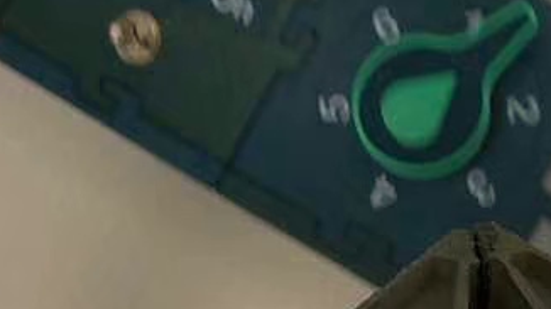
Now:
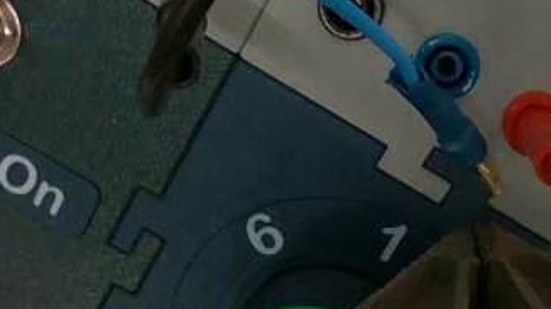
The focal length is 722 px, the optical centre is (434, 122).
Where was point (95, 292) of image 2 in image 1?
[268, 76]
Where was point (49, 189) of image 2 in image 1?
[244, 3]
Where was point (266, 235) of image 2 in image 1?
[385, 22]
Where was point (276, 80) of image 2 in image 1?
out of view
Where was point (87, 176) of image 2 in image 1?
out of view
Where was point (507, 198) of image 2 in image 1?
out of view
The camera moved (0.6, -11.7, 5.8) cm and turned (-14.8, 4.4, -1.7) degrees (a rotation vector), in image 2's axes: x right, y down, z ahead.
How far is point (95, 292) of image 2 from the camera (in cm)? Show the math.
Match in image 1: (268, 76)
Lens distortion: small
Corrected for the turn = (268, 76) rotated by (14.8, -4.4, 1.7) degrees = (202, -128)
Parallax in y = -128 − 292 = -420 px
Pixels from centre = -128 − 122 = -250 px
Depth = (focal length × move down − pixels from centre × move ahead) / parallax = (722 × (-11.7) − (-250) × 5.8) / (-420) = (-8447.4 − (-1450)) / (-420) = -6997.4 / (-420) = 16.7 cm
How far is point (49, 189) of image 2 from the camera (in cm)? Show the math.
Match in image 1: (244, 3)
Lens distortion: small
Corrected for the turn = (244, 3) rotated by (14.8, -4.4, 1.7) degrees = (171, -215)
Parallax in y = -215 − 189 = -404 px
Pixels from centre = -215 − 122 = -337 px
Depth = (focal length × move down − pixels from centre × move ahead) / parallax = (722 × (-11.7) − (-337) × 5.8) / (-404) = (-8447.4 − (-1954.6)) / (-404) = -6492.8 / (-404) = 16.1 cm
